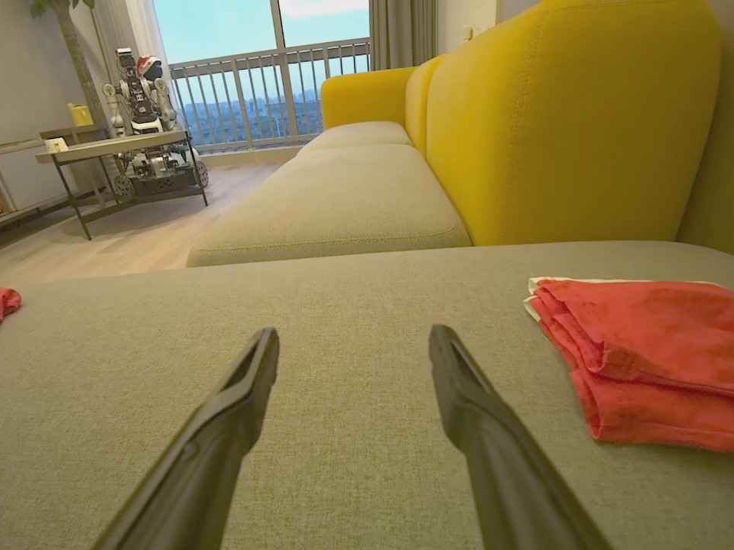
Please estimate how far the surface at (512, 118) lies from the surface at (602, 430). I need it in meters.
Around 0.481 meters, point to point.
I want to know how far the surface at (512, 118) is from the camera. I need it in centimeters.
Estimated at 57.2 centimeters.
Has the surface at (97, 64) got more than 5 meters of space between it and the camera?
No.
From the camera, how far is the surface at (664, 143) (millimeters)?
The surface at (664, 143) sits about 543 millimeters away.
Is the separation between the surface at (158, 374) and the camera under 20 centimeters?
No.
